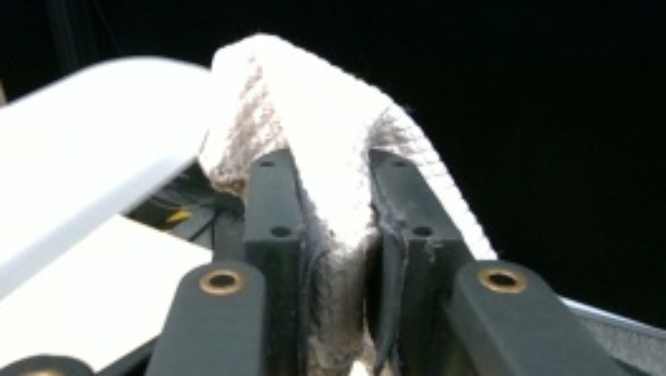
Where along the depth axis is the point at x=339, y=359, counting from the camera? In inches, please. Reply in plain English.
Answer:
Depth: 3.7 in.
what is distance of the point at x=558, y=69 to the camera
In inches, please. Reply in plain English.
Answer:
Around 37.6 in.
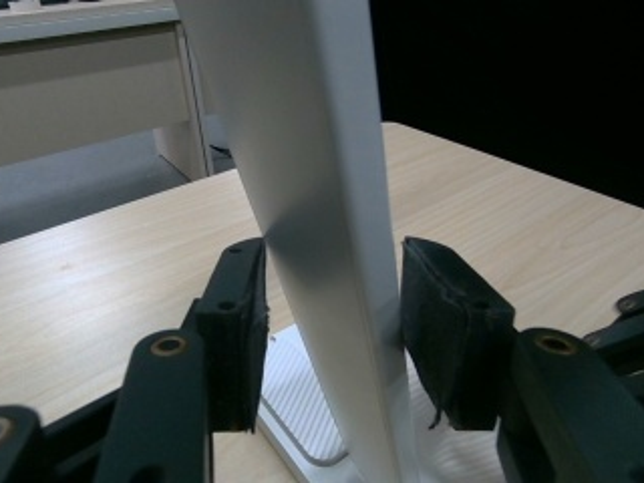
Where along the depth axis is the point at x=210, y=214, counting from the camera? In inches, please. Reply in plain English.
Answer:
Depth: 18.6 in.
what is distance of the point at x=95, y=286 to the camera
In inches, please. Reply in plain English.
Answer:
Around 14.7 in.
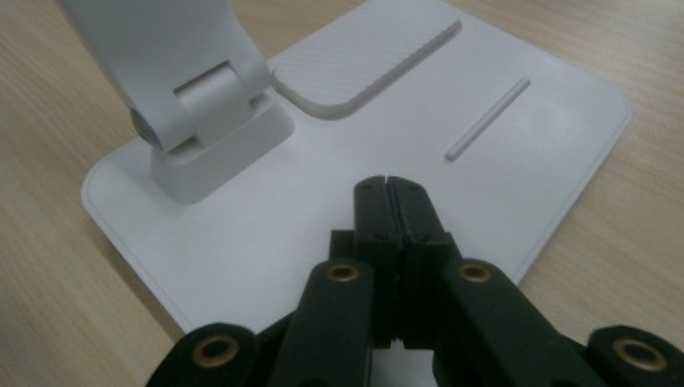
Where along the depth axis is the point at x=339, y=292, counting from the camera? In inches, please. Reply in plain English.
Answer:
Depth: 2.5 in.
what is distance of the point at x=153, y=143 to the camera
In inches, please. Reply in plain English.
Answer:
Around 4.3 in.
